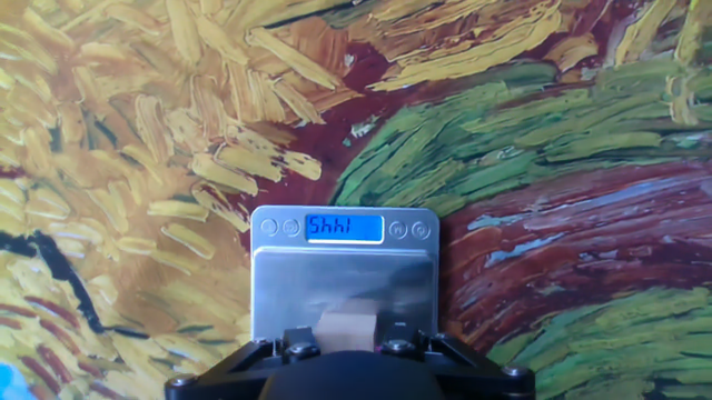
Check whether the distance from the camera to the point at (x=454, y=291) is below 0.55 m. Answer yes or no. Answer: yes
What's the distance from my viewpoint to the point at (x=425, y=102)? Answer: 0.278 m
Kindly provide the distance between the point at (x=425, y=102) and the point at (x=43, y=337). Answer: 0.268 m
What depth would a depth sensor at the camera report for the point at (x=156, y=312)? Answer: 0.299 m
